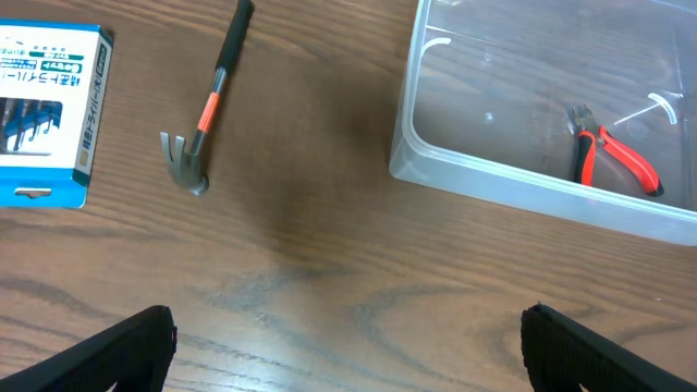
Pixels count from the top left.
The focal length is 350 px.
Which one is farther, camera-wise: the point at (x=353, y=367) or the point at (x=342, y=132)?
The point at (x=342, y=132).
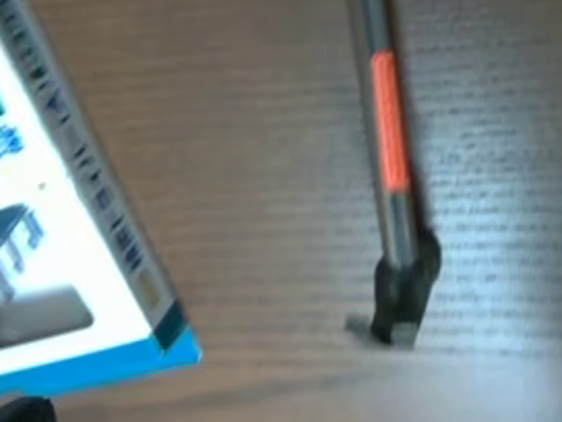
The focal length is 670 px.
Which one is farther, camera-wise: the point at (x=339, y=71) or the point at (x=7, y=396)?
The point at (x=7, y=396).
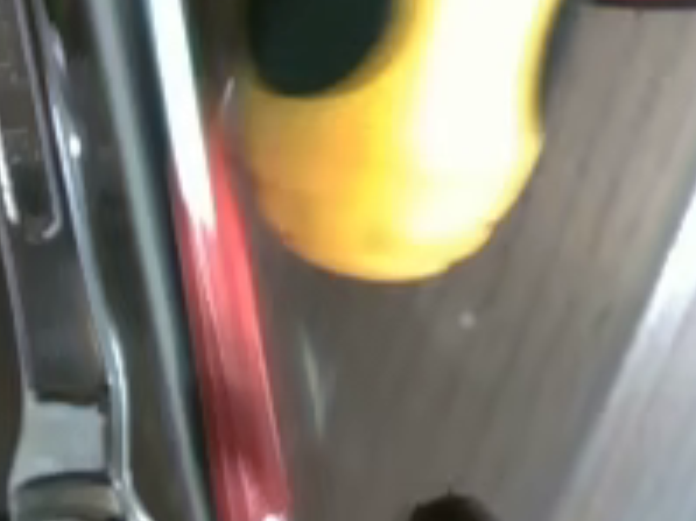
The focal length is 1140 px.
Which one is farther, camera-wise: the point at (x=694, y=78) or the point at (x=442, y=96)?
The point at (x=694, y=78).
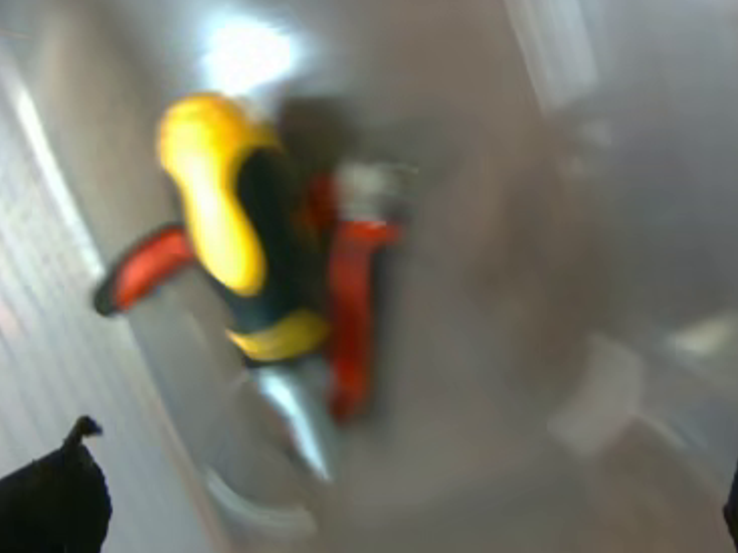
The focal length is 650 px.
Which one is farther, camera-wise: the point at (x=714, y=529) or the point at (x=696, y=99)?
The point at (x=714, y=529).
